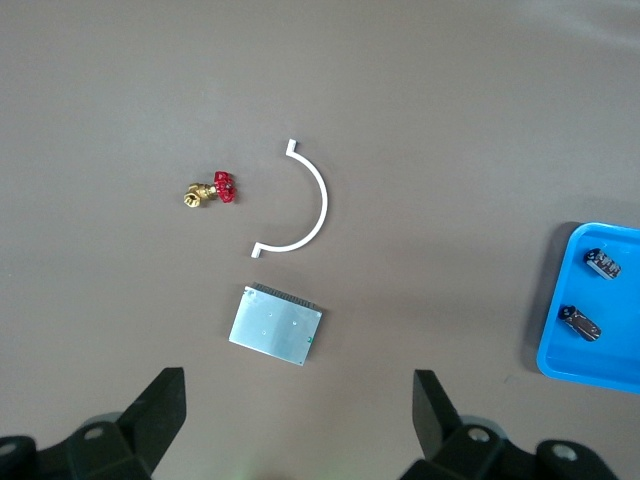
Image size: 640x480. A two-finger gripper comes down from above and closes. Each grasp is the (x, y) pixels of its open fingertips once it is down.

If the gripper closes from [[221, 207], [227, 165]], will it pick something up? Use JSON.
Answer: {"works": true}

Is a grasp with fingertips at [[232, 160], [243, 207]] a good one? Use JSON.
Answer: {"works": false, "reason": "slips"}

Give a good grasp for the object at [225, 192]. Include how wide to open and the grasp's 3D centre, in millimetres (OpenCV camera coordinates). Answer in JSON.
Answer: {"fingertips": [[213, 171], [239, 201]], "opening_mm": 62, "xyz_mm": [-155, -92, 621]}

